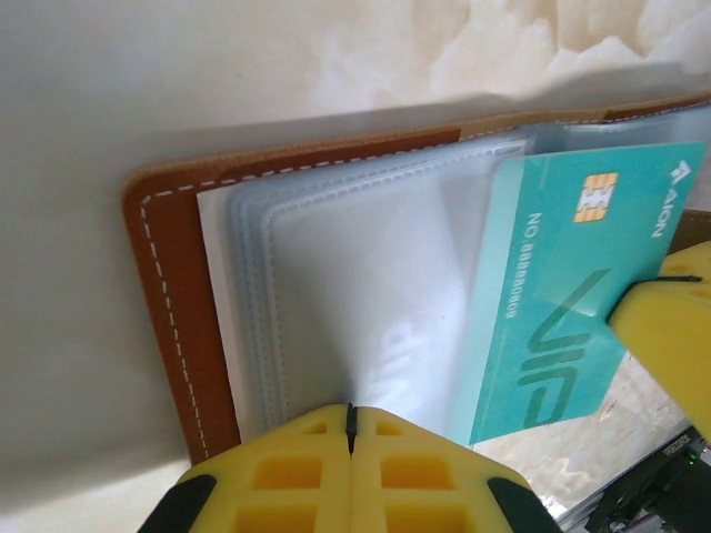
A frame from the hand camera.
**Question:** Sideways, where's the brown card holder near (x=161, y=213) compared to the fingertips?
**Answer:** Roughly 2.6 centimetres left for the brown card holder near (x=161, y=213).

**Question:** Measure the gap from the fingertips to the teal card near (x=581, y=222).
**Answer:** 6.8 centimetres from the fingertips.

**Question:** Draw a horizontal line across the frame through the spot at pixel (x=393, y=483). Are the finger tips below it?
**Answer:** No.

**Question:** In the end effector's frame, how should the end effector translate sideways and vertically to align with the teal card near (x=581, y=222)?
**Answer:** To line the gripper up with the teal card near (x=581, y=222) in its own frame, it should move 5.1 centimetres right and 3.9 centimetres up.

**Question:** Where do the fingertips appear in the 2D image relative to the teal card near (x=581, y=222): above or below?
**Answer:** In the 2D image, the fingertips are below the teal card near (x=581, y=222).

